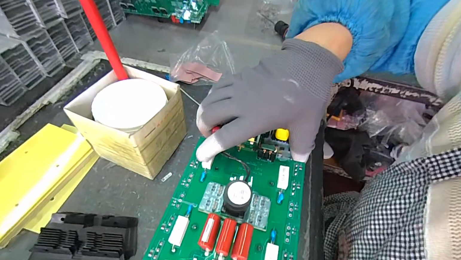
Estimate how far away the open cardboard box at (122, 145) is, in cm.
34.4
